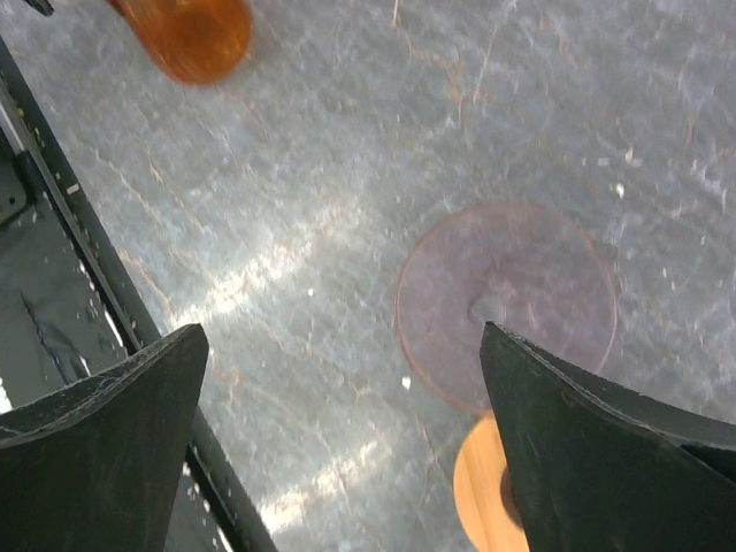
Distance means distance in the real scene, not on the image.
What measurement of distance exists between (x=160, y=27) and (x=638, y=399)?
0.370m

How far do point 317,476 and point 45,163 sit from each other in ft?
1.172

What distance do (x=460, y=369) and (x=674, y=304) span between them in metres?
0.151

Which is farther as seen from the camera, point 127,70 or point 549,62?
point 127,70

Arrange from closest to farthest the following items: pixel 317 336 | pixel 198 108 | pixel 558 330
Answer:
1. pixel 558 330
2. pixel 317 336
3. pixel 198 108

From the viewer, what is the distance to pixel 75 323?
40.5 centimetres

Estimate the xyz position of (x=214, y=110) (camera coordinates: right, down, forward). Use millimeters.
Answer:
(-127, -136, 403)

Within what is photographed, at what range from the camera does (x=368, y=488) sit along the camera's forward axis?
0.362 metres

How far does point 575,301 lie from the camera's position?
35.3 cm

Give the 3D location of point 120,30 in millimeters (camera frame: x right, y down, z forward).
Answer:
(-217, -215, 422)

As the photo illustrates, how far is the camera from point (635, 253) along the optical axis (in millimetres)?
350

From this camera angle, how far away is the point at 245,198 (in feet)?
1.290

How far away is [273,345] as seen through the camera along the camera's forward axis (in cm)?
38.1

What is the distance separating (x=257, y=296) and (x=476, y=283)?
16.7 centimetres

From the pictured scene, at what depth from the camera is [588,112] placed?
1.186 ft

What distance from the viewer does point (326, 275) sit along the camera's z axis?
379 millimetres

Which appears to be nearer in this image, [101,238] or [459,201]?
[459,201]

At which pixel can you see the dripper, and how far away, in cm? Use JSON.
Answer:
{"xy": [482, 489], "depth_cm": 32.7}
